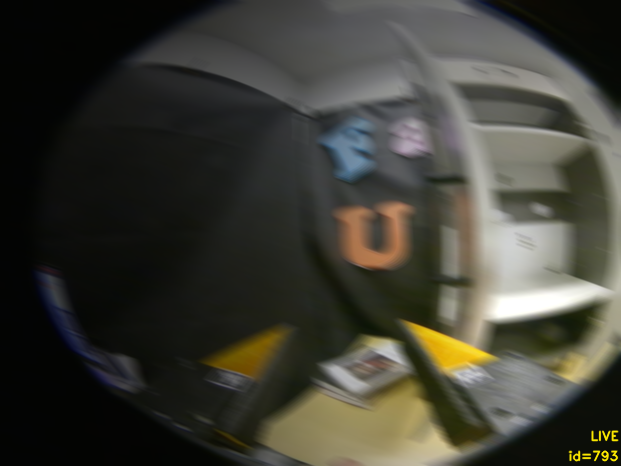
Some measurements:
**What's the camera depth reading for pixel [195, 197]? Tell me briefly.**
Looks like 64.9 cm.

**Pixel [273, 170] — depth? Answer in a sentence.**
It's about 88.2 cm away.

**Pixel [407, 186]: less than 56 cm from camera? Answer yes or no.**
No.

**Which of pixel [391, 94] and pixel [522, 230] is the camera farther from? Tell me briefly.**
Probably pixel [391, 94].

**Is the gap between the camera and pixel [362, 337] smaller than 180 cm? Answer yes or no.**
Yes.

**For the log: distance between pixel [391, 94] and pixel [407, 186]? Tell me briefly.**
66.9 cm or so.

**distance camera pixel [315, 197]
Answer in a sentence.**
That's 100.6 cm.

